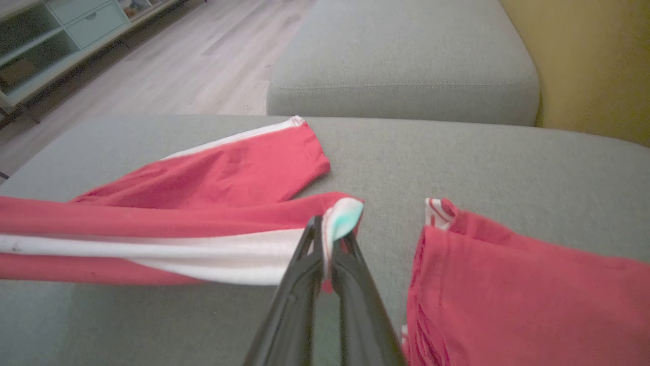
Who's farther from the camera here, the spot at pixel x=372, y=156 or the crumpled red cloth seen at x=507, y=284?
The spot at pixel x=372, y=156 is deeper.
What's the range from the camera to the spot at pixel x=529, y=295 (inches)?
Its depth is about 6.2 inches.
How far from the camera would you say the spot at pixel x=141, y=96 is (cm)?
I'd estimate 138.1 centimeters.
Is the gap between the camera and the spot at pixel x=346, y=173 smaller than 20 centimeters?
No.
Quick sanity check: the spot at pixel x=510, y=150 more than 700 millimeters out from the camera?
No.
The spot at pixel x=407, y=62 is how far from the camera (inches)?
18.8 inches, roughly.
